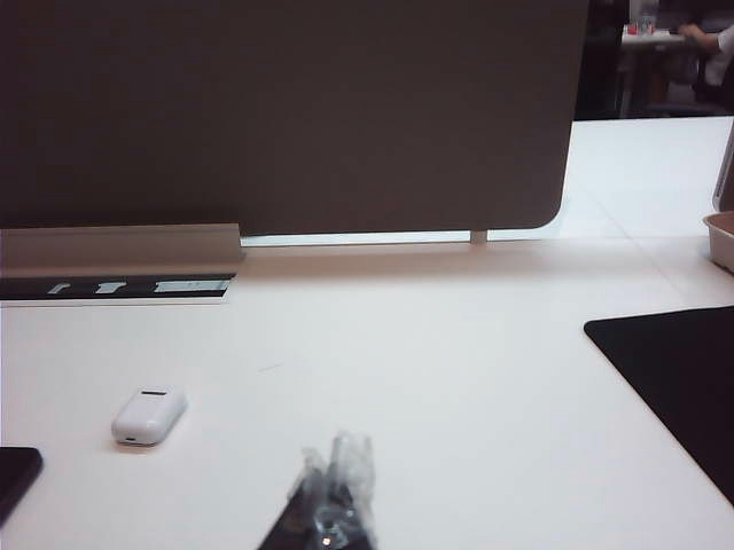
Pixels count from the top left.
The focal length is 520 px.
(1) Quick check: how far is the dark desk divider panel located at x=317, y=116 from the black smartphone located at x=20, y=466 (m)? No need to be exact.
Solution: Around 0.46 metres
